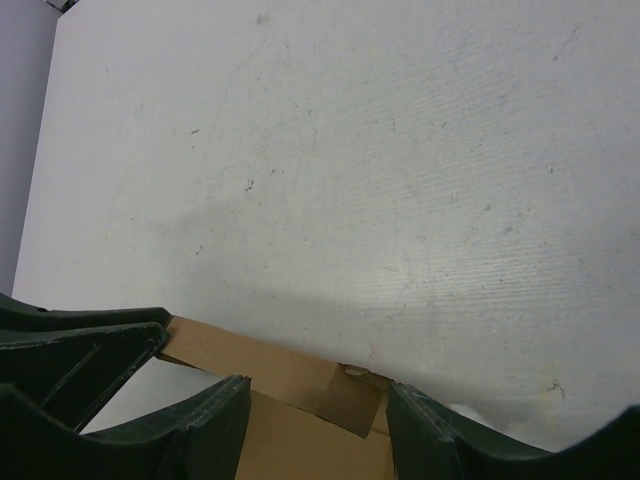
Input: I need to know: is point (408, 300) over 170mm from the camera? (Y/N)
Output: Y
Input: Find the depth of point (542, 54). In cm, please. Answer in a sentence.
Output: The range from the camera to point (542, 54) is 22.7cm.
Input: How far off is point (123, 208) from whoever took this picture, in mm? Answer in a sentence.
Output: Looking through the camera, point (123, 208) is about 449mm away.
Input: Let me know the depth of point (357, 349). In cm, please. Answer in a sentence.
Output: In this image, the depth of point (357, 349) is roughly 25.4cm.
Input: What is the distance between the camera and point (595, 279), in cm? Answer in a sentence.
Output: The z-distance from the camera to point (595, 279) is 19.1cm.
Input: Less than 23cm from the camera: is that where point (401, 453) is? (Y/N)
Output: Y
